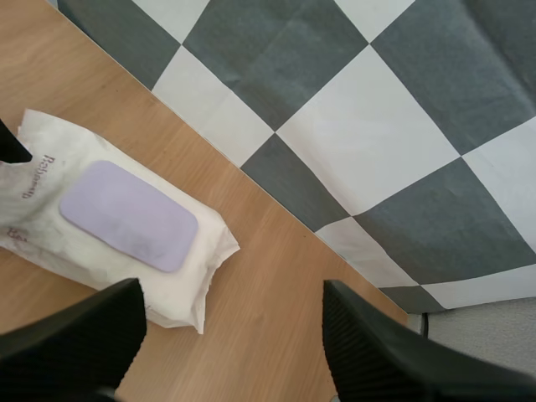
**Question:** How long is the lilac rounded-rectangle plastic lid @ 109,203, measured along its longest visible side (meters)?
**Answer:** Around 0.110 meters long.

